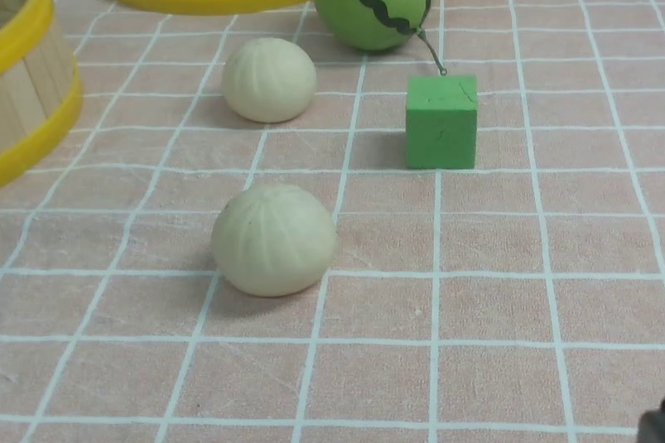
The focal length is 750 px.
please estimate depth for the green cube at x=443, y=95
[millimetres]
386 millimetres
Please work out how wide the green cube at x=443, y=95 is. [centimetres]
4 centimetres
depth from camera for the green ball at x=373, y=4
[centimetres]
45 centimetres
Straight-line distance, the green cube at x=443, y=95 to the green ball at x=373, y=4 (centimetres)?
10 centimetres
